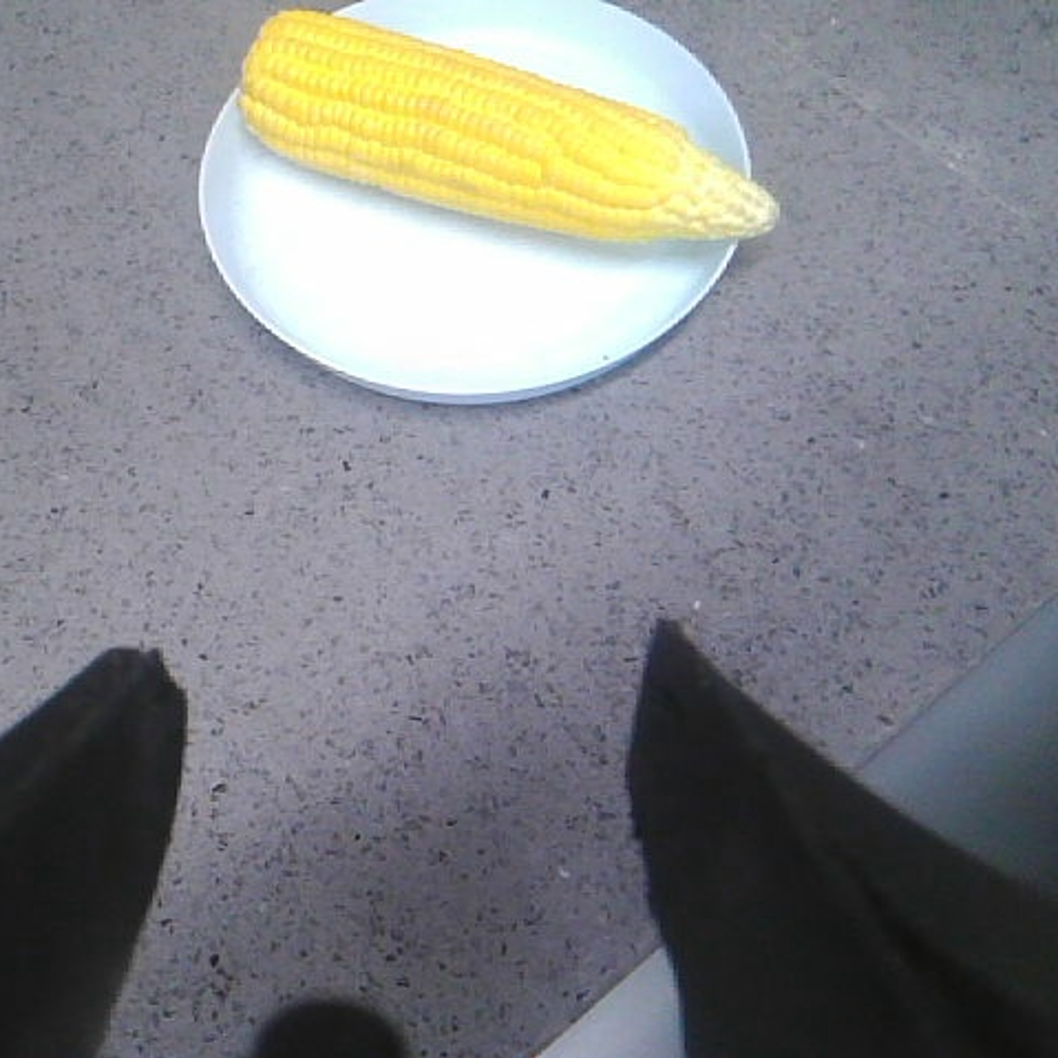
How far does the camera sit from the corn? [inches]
13.4in

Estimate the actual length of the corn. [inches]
7.1in

